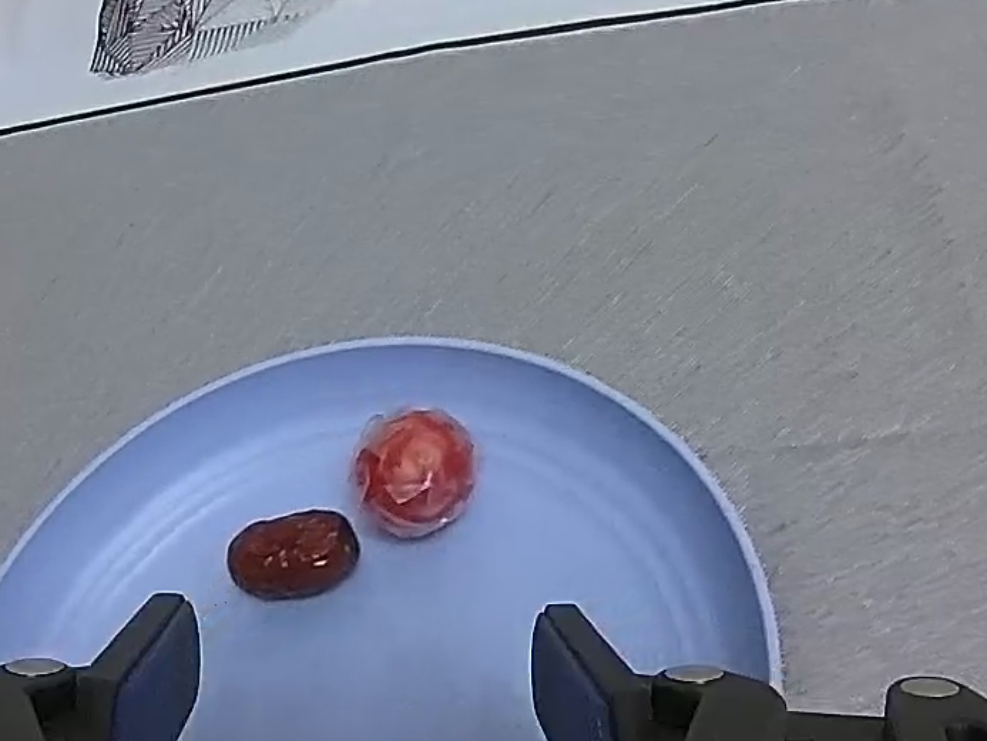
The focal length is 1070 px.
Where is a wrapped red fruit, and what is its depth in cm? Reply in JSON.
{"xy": [412, 472], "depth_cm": 25.6}
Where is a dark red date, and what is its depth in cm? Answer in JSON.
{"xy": [291, 552], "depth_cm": 26.3}
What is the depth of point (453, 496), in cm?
25.8
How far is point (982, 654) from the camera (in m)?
0.209
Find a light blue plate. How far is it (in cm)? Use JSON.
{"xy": [148, 502], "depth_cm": 29.2}
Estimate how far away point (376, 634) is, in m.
0.259
